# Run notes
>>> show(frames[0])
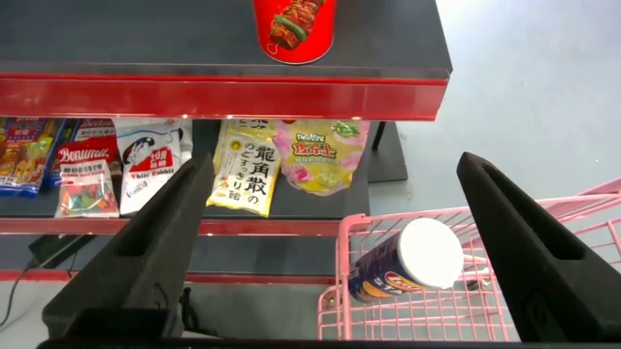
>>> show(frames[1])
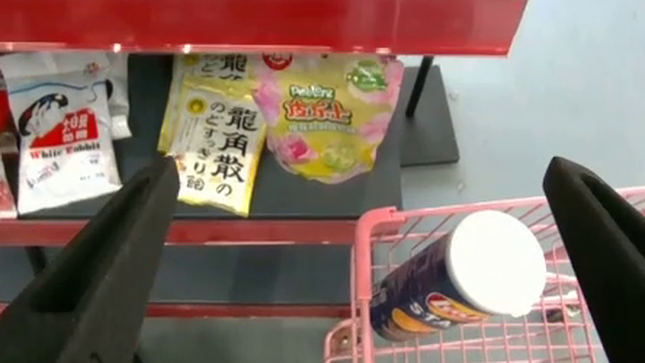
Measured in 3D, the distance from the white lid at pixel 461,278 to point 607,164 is 115.3 cm.
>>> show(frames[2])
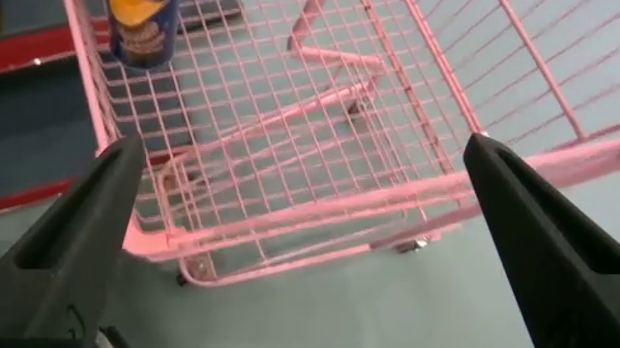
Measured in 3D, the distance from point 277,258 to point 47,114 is 60.3 cm.
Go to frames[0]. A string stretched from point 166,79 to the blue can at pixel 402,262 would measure 26.9 cm.
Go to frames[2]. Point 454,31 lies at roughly 128.7 cm from the camera.
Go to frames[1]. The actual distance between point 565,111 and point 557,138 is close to 9.7 cm.
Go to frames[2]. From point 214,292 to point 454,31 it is 101.3 cm.
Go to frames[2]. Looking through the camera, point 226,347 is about 91.8 cm away.
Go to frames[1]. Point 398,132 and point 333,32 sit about 45.4 cm from each other.
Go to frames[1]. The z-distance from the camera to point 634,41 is 141.4 cm.
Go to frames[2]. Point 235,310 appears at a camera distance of 93.8 cm.
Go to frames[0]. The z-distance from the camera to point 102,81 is 26.6 cm.
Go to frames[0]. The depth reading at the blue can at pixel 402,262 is 30.9 cm.
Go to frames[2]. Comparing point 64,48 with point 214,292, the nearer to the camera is point 64,48.
